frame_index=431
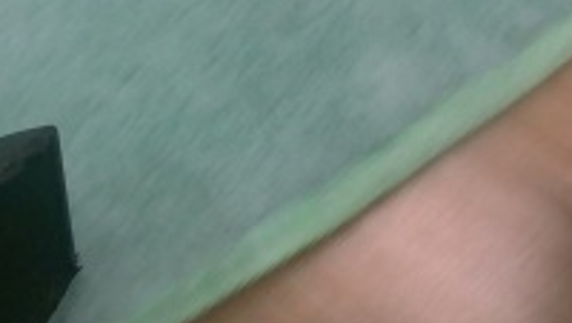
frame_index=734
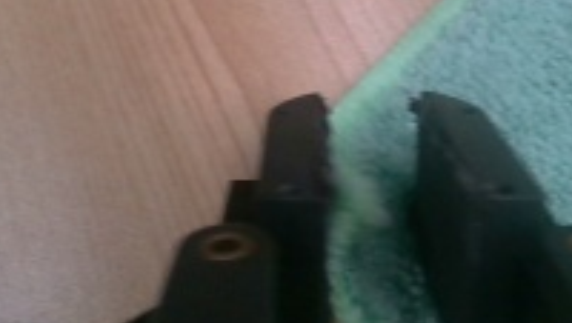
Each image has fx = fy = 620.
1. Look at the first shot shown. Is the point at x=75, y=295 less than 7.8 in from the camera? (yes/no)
yes
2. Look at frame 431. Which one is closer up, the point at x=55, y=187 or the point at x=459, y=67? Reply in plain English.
Depth-wise, of the point at x=55, y=187 and the point at x=459, y=67, the nearer is the point at x=55, y=187.
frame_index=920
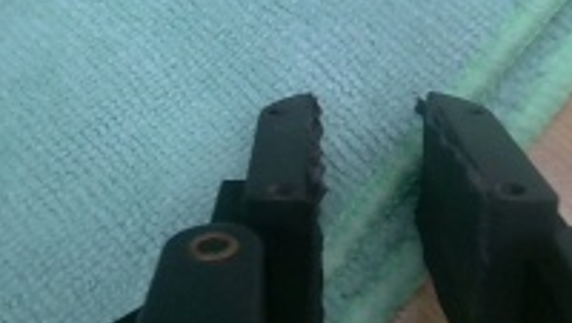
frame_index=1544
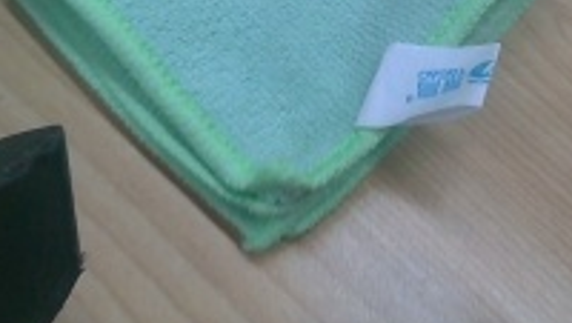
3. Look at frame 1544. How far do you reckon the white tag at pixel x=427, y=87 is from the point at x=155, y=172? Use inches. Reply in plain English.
The segment joining the white tag at pixel x=427, y=87 and the point at x=155, y=172 has a length of 2.9 in.
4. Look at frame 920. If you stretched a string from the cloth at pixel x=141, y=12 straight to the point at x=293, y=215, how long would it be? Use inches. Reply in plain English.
Measured point to point, the cloth at pixel x=141, y=12 and the point at x=293, y=215 are 2.4 in apart.
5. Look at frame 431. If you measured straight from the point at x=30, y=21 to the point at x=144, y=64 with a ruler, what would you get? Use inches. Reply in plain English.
The point at x=144, y=64 lies at a distance from the point at x=30, y=21 of about 1.0 in.
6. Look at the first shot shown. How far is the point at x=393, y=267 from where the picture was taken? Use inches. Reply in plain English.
The range from the camera to the point at x=393, y=267 is 4.2 in.
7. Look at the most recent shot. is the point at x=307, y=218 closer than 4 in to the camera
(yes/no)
no
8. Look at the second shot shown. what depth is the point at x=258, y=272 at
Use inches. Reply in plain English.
The estimated depth of the point at x=258, y=272 from the camera is 2.7 in.
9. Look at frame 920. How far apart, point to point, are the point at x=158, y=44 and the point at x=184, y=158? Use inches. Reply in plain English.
The vector from the point at x=158, y=44 to the point at x=184, y=158 has a length of 0.9 in.
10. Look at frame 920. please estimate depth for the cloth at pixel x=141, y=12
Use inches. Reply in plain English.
By my estimate, the cloth at pixel x=141, y=12 is 4.5 in from the camera.
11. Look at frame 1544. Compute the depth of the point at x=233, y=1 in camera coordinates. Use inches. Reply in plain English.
The z-distance from the camera to the point at x=233, y=1 is 6.3 in.
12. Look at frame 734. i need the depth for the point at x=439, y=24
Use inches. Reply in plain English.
The estimated depth of the point at x=439, y=24 from the camera is 4.9 in.
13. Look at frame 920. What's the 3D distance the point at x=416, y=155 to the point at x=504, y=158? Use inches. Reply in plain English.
The segment joining the point at x=416, y=155 and the point at x=504, y=158 has a length of 0.9 in.
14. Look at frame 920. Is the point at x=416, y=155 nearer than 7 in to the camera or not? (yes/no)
yes
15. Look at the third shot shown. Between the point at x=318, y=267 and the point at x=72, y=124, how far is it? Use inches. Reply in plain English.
The straight-line distance between the point at x=72, y=124 and the point at x=318, y=267 is 2.0 in.
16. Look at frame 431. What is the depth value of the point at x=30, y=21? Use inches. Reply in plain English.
The point at x=30, y=21 is at a depth of 4.8 in.
